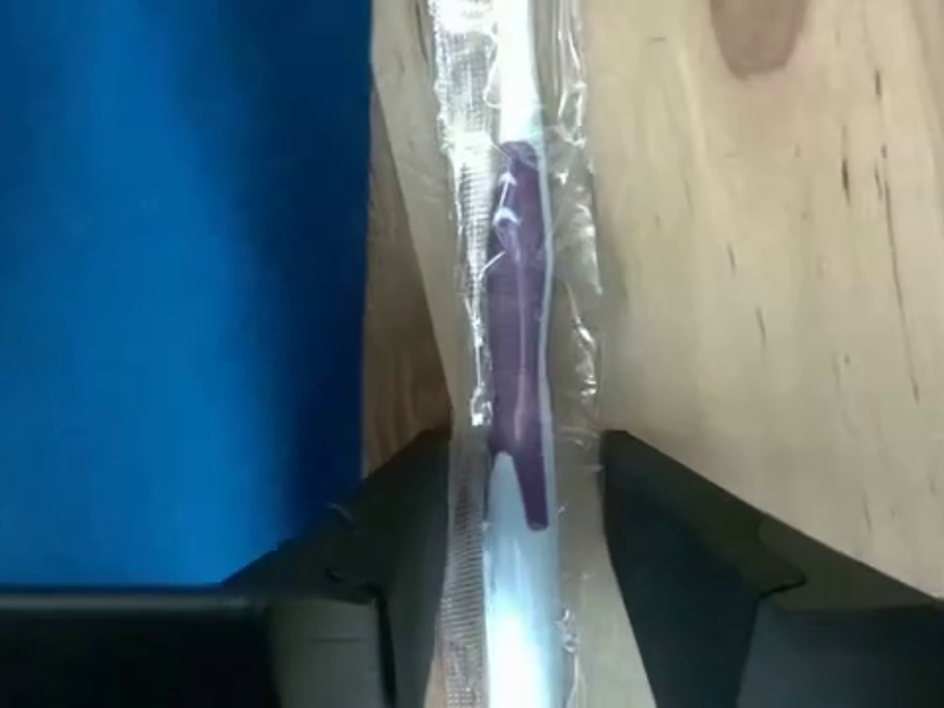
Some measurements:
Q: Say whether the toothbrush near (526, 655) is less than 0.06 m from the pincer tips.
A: yes
